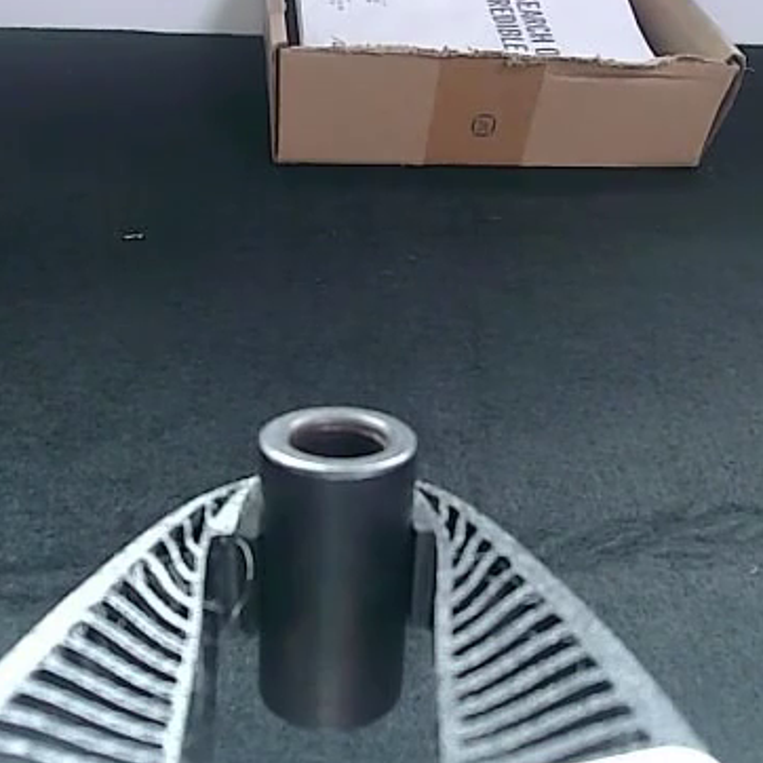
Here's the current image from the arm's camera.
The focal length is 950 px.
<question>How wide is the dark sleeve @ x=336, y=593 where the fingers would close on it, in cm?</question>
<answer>2.1 centimeters</answer>
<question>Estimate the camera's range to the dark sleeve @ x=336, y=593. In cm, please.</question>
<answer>12.1 centimeters</answer>
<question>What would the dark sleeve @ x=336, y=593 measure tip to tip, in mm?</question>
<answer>43 millimeters</answer>
